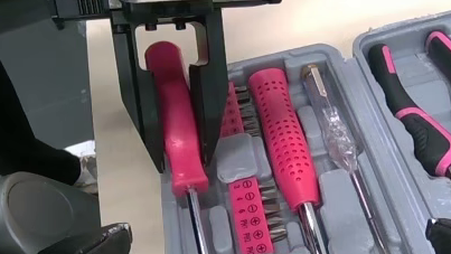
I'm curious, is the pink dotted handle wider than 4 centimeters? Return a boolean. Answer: False
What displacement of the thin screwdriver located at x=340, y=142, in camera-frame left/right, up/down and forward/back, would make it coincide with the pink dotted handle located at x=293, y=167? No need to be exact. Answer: Left by 3 centimeters, down by 1 centimeter and back by 1 centimeter.
